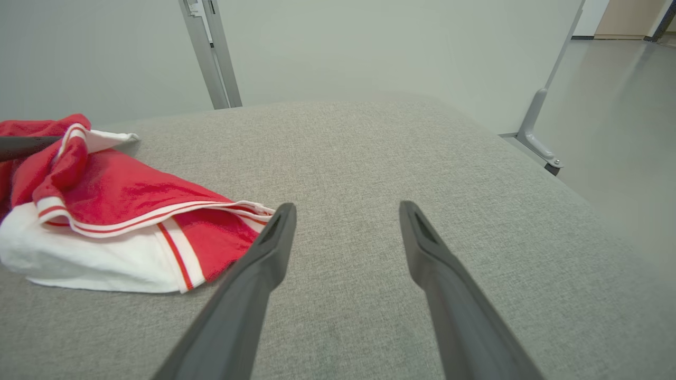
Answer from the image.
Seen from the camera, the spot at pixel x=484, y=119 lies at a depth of 0.91 meters.
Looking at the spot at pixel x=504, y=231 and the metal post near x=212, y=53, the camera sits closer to the spot at pixel x=504, y=231.
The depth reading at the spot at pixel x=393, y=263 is 0.19 meters.
